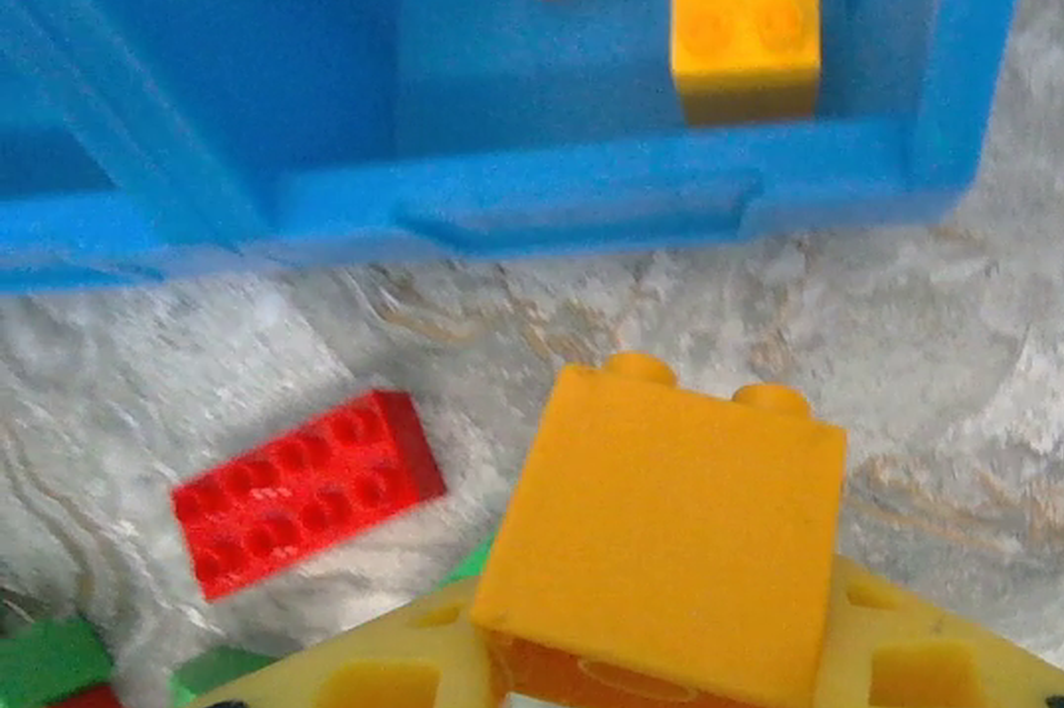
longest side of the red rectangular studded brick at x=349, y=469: 7cm.
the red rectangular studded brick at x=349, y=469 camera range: 19cm.
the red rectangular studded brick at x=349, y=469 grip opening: 3cm.
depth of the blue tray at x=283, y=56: 17cm.
